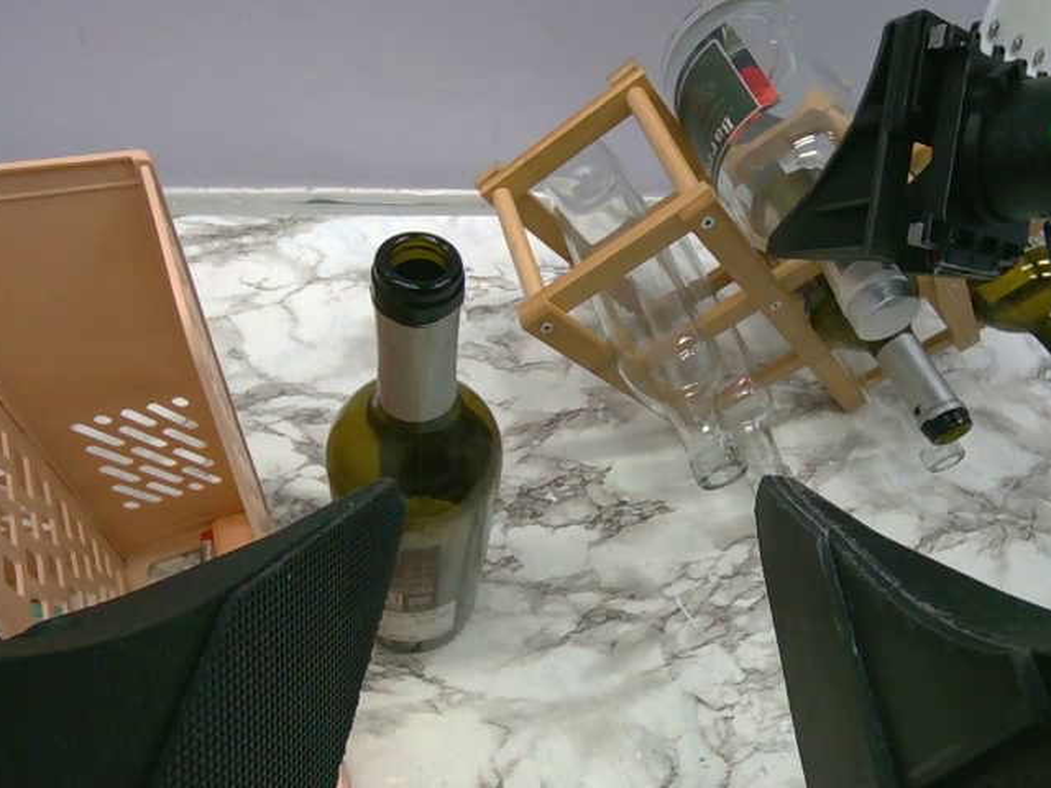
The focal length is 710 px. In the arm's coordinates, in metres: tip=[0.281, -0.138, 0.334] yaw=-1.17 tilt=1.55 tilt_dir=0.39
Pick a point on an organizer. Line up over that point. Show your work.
Organizer: at (81, 467)
Going straight down, the gripper lands: below the picture
Gap right in the picture ≈ -0.208 m
Gap up in the picture ≈ 0.115 m
Picture right, in the arm's axes = (cos(yaw), sin(yaw)) = (cos(-1.17), sin(-1.17)) = (0.390, -0.921)
Picture up, in the arm's axes = (-sin(yaw), cos(yaw)) = (0.921, 0.390)
Move = gap right · picture right + gap up · picture up = -0.208 · (0.390, -0.921) + 0.115 · (0.921, 0.390) = (0.025, 0.236) m
Target = tip + move = (0.281, -0.138) + (0.025, 0.236) = (0.306, 0.098) m
Distance to move = √(0.025² + 0.236²) = 0.237 m
Already lined up (within 0.02 m)? 0.237 ≥ 0.02, so no
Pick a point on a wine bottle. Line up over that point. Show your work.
Wine bottle: at (899, 352)
Going straight down, the gripper lands: below the picture
Gap right in the picture ≈ 0.232 m
Gap up in the picture ≈ 0.224 m
Picture right, in the arm's axes = (cos(yaw), sin(yaw)) = (cos(-1.17), sin(-1.17)) = (0.390, -0.921)
Picture up, in the arm's axes = (-sin(yaw), cos(yaw)) = (0.921, 0.390)
Move = gap right · picture right + gap up · picture up = 0.232 · (0.390, -0.921) + 0.224 · (0.921, 0.390) = (0.297, -0.126) m
Target = tip + move = (0.281, -0.138) + (0.297, -0.126) = (0.578, -0.264) m
Distance to move = √(0.297² + (-0.126)²) = 0.323 m
Already lined up (within 0.02 m)? 0.323 ≥ 0.02, so no
